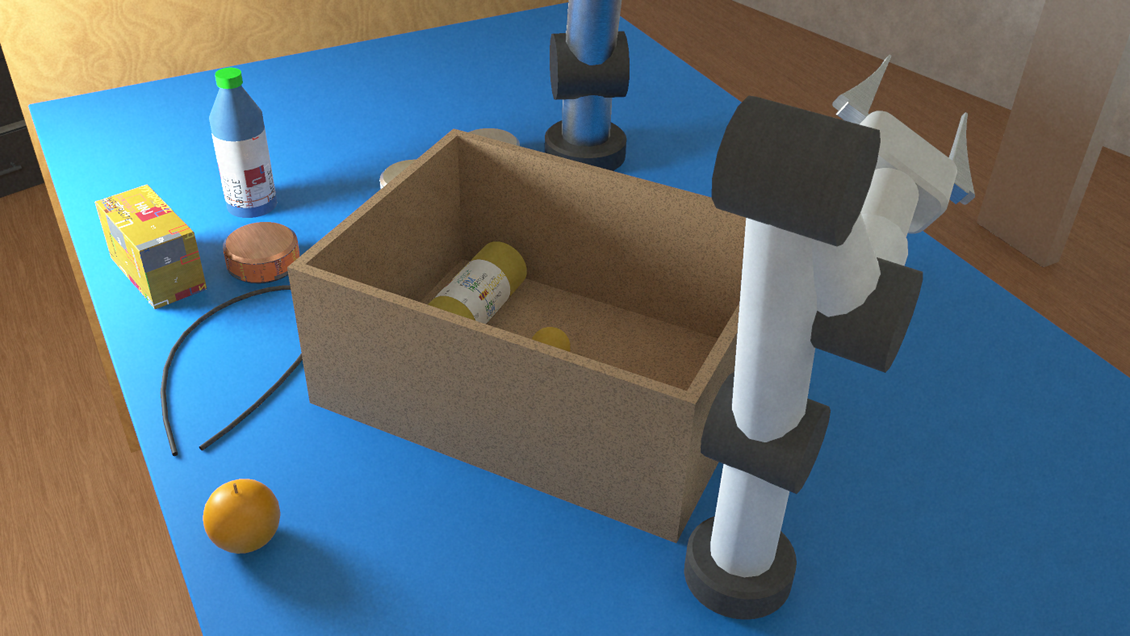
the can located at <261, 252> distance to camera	1243 millimeters
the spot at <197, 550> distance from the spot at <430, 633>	227 millimeters
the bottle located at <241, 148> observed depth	1301 millimeters
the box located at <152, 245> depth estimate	1170 millimeters
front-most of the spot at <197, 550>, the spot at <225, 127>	the spot at <197, 550>
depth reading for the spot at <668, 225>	1135 millimeters
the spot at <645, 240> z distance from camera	1160 millimeters
